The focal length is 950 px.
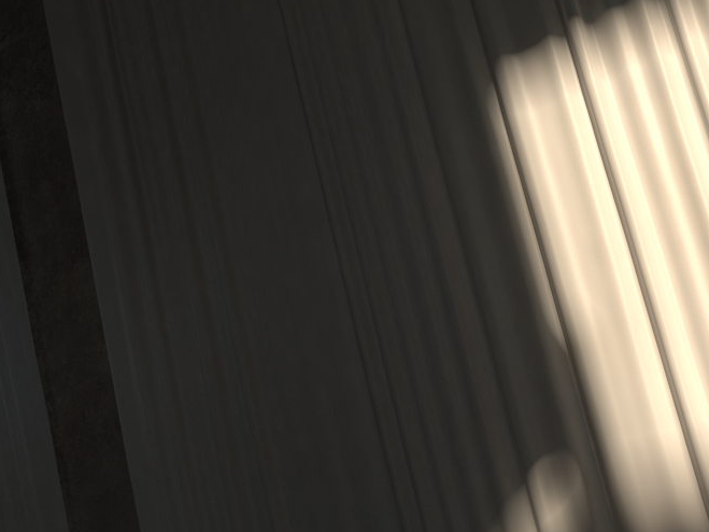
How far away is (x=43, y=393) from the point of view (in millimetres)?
9222

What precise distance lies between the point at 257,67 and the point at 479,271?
9.02 ft

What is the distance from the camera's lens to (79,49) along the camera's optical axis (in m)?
9.29

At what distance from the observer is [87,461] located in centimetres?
884

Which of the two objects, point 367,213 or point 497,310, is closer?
point 497,310

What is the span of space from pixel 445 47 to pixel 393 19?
55cm

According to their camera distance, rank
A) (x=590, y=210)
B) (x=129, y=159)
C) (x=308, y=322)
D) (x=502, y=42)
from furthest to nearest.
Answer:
1. (x=129, y=159)
2. (x=308, y=322)
3. (x=502, y=42)
4. (x=590, y=210)

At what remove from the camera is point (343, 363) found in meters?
7.47

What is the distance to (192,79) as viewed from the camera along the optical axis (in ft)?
28.2

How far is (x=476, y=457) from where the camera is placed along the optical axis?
270 inches

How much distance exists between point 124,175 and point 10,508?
11.4ft

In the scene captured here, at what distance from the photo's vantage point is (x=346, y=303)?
7.59 meters

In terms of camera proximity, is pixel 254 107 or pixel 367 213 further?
pixel 254 107

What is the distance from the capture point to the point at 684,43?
21.6ft

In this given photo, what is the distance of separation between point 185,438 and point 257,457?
76cm

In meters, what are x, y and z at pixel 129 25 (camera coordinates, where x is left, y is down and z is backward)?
(2.10, -2.22, -9.06)

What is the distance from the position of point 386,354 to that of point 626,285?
182 cm

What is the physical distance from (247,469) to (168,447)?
2.88ft

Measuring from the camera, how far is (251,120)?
820 centimetres

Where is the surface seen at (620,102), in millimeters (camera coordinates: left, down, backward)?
(-1816, -1098, -6802)

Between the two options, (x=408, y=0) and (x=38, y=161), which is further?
(x=38, y=161)

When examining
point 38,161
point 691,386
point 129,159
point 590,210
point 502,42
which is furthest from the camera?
point 38,161

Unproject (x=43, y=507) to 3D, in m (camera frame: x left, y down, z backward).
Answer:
(3.01, 2.32, -8.79)
